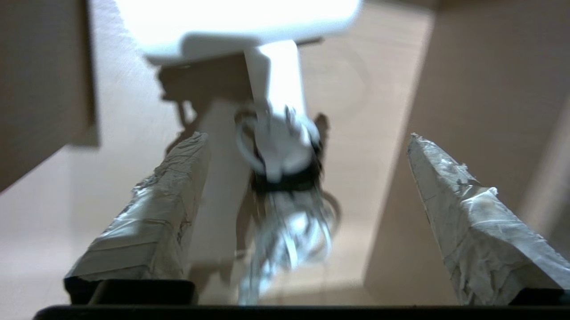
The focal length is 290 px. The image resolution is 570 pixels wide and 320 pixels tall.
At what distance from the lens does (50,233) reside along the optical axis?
0.687 feet

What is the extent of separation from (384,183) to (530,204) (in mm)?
124

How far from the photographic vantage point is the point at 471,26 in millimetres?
201

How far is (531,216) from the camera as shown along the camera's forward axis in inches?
6.55

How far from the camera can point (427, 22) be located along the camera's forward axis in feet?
0.763

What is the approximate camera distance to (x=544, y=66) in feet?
0.525

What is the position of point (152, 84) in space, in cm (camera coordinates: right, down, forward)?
(-9.2, -5.2, 19.6)

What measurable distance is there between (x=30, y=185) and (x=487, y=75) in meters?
0.318

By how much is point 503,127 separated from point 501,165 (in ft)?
0.080

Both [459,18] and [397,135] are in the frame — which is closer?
[459,18]

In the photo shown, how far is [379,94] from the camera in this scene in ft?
0.801

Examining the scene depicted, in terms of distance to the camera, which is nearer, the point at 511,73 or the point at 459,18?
the point at 511,73

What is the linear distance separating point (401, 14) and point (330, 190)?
0.512 feet

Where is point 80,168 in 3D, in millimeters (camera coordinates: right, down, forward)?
(-144, 5, 200)

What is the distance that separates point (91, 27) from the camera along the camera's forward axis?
0.561 ft

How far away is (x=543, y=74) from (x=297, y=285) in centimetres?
26.0

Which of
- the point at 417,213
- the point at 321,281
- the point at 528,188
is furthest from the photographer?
the point at 321,281

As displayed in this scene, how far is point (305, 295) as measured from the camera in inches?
11.88

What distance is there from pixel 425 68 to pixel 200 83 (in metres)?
0.182

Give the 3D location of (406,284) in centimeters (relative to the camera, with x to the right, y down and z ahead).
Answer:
(10.9, 11.2, 25.7)

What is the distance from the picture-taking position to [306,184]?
0.653 ft

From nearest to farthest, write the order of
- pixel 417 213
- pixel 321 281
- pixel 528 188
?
1. pixel 528 188
2. pixel 417 213
3. pixel 321 281
